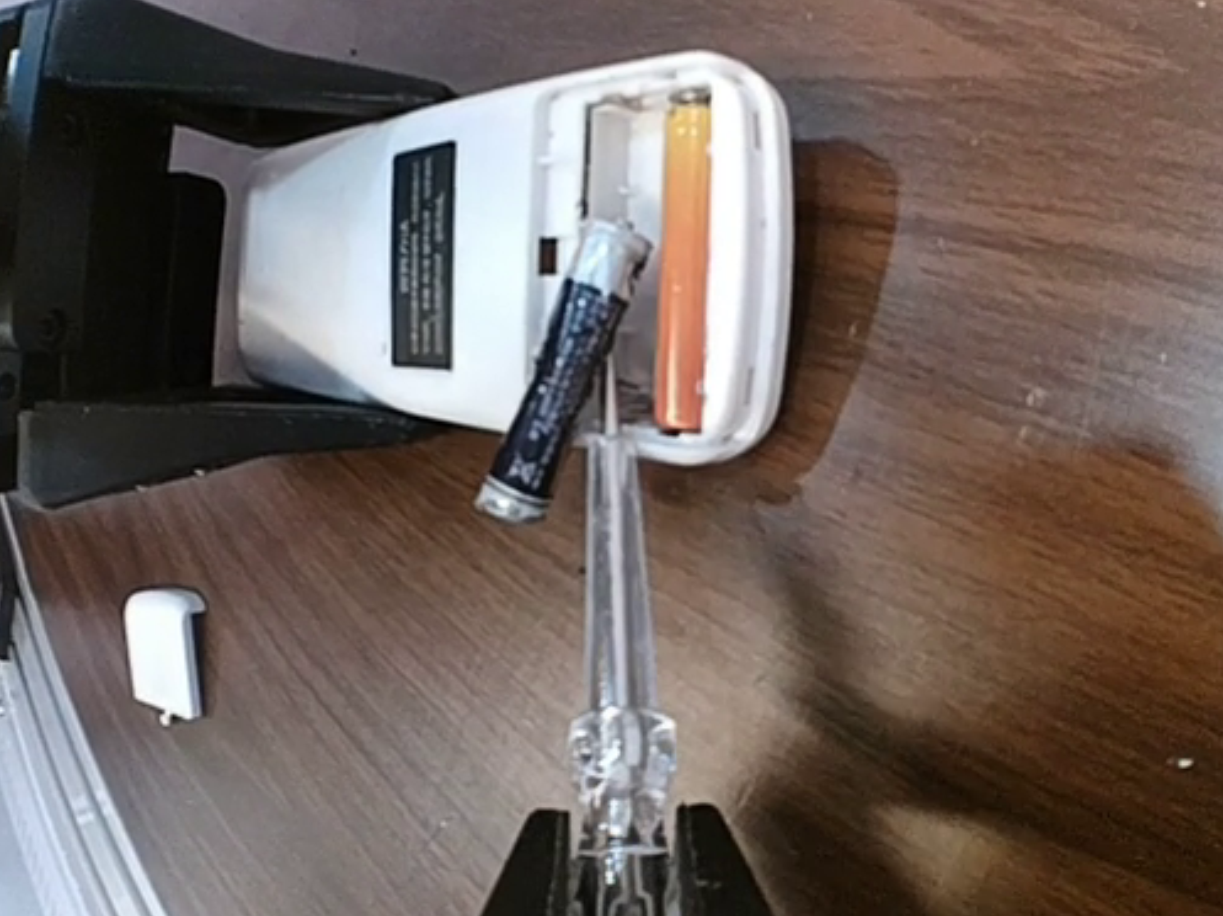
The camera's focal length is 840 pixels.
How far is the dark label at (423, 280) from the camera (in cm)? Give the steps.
True size ≈ 3.5 cm
Opposite edges: (423, 151), (423, 365)
Apparent size = 365 - 151 = 214 px
Depth = focal length × true size / apparent size = 840 × 3.5 / 214 = 13.7 cm
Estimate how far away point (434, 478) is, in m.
0.155
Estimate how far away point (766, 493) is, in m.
0.112
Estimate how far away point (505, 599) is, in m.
0.138
